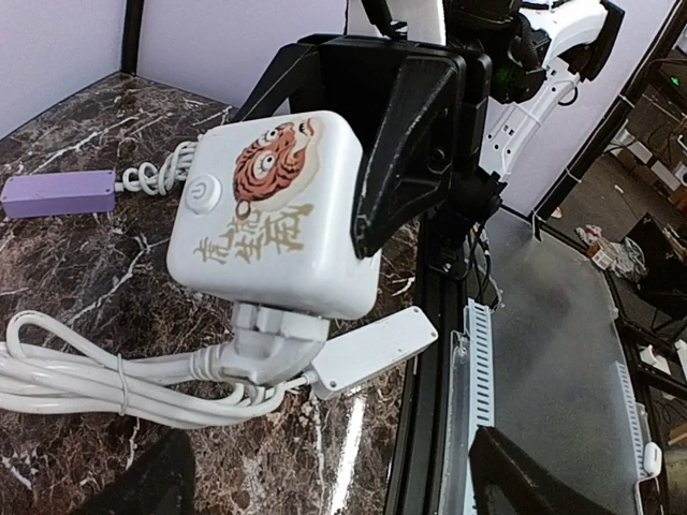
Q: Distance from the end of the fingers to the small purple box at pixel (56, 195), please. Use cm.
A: 44.8 centimeters
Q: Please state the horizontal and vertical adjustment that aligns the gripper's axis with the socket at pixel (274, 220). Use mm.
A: Left 19 millimeters and up 56 millimeters
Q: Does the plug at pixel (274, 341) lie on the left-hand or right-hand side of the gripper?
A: Left
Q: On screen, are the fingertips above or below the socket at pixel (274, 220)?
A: Below
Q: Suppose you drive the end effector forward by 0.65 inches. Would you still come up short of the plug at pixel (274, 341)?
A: Yep
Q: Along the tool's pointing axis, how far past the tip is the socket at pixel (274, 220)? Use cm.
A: 3.2 centimeters
